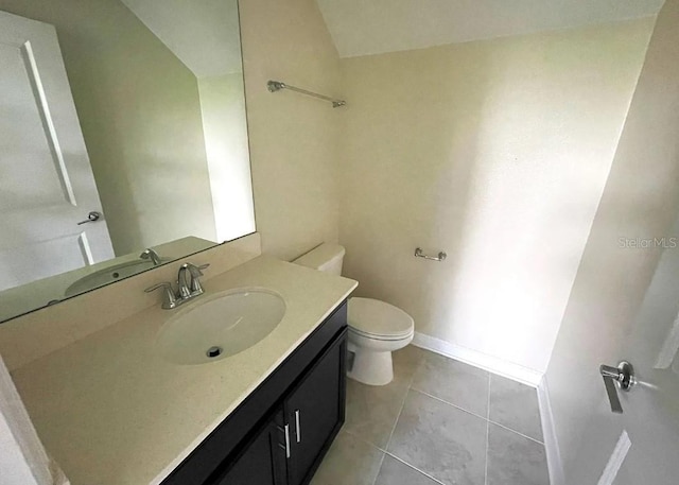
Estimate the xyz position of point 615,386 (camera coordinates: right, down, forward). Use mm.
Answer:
(677, 354, 689)

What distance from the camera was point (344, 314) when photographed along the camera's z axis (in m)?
1.24

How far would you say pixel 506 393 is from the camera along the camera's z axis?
69.3 inches

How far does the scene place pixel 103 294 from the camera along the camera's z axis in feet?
2.94

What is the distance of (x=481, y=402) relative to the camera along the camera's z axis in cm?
169

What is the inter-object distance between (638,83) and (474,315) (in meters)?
1.41

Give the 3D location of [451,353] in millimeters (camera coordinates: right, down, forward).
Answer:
(818, 814, 2055)

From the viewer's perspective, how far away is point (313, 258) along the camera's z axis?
1.76 m

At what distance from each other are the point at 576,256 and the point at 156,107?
2073 mm

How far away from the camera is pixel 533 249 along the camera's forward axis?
1607mm

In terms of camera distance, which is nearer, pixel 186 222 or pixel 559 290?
pixel 186 222

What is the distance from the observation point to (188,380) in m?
0.72

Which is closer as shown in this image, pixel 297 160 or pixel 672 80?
pixel 672 80

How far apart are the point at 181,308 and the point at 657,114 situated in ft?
6.12

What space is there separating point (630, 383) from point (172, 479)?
1004 mm

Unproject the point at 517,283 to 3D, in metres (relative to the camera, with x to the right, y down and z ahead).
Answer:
(1.08, 0.25, 1.71)

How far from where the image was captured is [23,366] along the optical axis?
2.43ft

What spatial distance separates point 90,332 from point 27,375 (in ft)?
0.55

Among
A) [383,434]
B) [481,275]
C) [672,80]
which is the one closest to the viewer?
[672,80]

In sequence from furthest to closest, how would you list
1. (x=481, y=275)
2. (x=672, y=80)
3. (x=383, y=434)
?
(x=481, y=275)
(x=383, y=434)
(x=672, y=80)

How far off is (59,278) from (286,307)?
0.68 m

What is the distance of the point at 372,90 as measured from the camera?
1808mm

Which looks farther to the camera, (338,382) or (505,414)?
(505,414)
